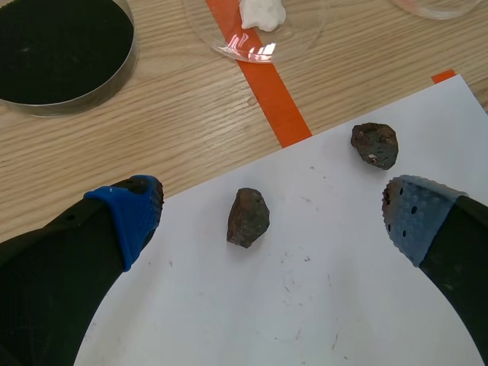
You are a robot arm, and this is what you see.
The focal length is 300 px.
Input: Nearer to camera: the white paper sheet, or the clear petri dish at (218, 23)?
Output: the white paper sheet
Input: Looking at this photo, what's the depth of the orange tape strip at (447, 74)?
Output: 0.198 meters
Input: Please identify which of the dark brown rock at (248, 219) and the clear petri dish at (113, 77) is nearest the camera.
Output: the dark brown rock
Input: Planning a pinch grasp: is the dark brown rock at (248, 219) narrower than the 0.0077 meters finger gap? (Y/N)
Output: N
